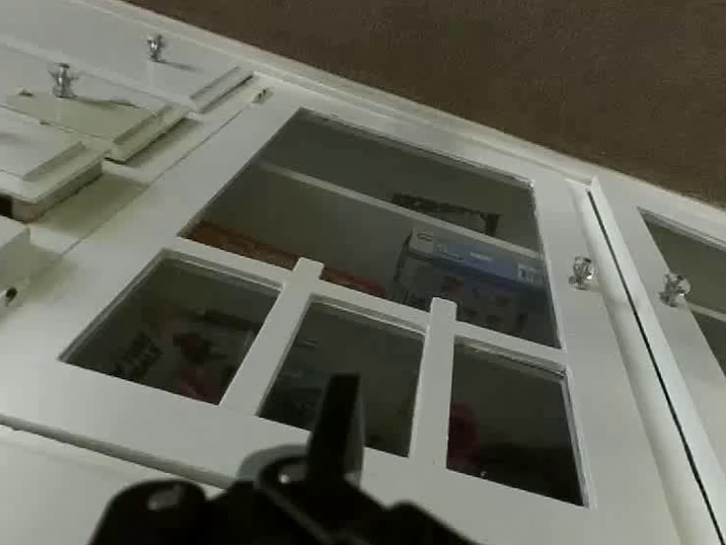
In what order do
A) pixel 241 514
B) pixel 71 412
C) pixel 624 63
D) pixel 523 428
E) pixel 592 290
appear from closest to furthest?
pixel 241 514, pixel 71 412, pixel 523 428, pixel 592 290, pixel 624 63

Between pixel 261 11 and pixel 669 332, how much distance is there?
0.888 m

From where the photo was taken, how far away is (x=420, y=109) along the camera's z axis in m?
1.289

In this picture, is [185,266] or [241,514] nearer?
[241,514]

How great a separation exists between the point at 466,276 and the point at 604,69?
60.1 cm

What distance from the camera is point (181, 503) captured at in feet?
0.357

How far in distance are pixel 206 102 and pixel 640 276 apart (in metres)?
0.587

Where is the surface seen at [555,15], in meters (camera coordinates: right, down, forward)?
(0.319, -0.424, 1.191)

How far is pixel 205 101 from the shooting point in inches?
37.57

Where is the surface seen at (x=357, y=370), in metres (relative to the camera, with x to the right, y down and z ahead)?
(-0.004, 0.079, 0.577)

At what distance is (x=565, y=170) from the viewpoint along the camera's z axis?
124.0 cm

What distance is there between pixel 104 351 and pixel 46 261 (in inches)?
3.93

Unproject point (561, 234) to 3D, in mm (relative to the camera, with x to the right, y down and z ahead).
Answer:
(267, -51, 957)

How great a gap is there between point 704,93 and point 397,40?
1.743 ft

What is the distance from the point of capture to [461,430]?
1.747ft

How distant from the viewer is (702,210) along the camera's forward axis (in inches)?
48.90

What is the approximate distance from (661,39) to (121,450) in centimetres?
110.0

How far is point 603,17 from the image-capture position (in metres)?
1.179

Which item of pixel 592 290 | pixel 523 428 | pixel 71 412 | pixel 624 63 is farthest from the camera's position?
pixel 624 63

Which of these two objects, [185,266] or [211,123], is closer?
[185,266]

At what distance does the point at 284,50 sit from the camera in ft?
4.244

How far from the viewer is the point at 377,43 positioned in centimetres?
126.2
